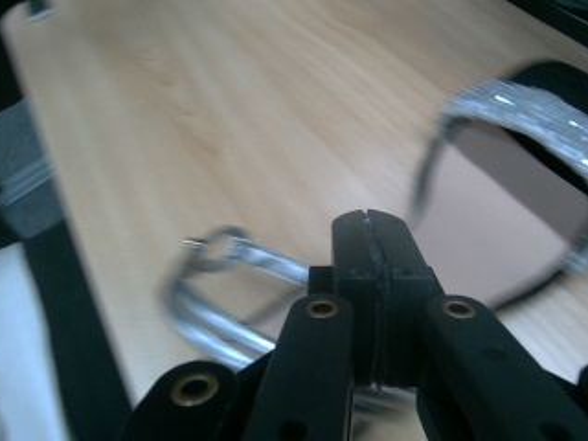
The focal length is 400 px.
Prompt: nearer the camera? the insole at 502,210 or point 484,65
Response: the insole at 502,210

Prompt: Which is farther away in this picture, point 379,254 or the blurred ankle strap at 221,296?
Response: the blurred ankle strap at 221,296

Prompt: Report the depth value at point 458,302.
Response: about 7.1cm

Prompt: I'd like the distance from the camera to point 386,92.
Response: about 24.2cm

Prompt: Taking 6cm as the threshold, is point 364,230 beyond it from the camera? Reply YES or NO.
Response: YES

Prompt: what depth is point 484,22 at
Response: about 24.7cm

Prompt: Camera-to-point 320,221 range?
Response: about 21.5cm

